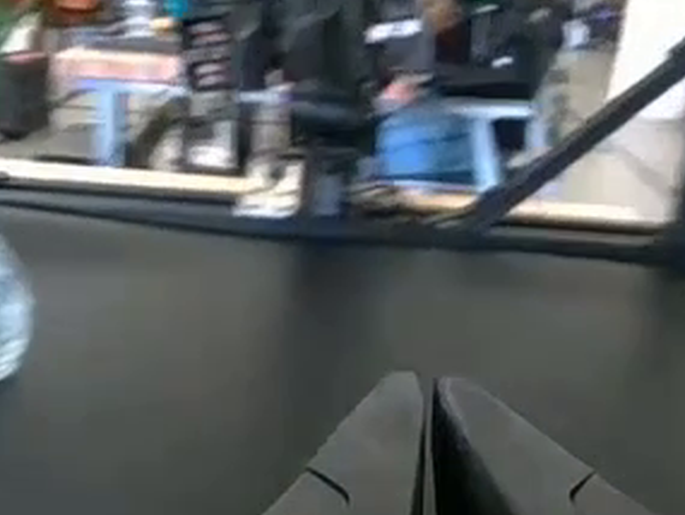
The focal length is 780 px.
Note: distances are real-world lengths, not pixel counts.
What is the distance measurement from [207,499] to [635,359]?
33.1 cm

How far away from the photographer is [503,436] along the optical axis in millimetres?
82

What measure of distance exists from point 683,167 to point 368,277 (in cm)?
34.2

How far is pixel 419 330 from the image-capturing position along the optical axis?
574 mm

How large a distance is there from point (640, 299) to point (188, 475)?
0.431m

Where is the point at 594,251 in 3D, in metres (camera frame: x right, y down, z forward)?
(0.244, -0.006, 0.748)

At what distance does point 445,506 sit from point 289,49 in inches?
19.62

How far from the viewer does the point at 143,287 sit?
598 mm

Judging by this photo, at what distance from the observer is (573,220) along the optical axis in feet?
2.576

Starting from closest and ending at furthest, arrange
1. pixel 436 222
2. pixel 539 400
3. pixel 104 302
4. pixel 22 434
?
pixel 22 434, pixel 539 400, pixel 104 302, pixel 436 222

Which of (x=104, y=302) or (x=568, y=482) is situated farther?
(x=104, y=302)

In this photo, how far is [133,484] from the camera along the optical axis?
0.395m

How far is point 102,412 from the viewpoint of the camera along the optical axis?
0.447 m

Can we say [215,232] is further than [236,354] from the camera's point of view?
Yes

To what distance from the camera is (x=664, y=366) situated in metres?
0.555

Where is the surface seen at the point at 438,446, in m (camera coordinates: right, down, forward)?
(0.011, 0.022, 0.092)

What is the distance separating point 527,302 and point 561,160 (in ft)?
0.494

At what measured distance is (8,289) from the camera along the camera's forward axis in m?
0.471

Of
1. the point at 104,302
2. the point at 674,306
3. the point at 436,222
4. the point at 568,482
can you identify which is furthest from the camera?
the point at 436,222

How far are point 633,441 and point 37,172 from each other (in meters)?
0.629

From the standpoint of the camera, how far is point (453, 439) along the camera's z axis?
87 mm

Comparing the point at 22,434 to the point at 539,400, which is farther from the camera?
the point at 539,400

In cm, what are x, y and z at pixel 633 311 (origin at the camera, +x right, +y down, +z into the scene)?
(24.2, 4.5, 64.0)
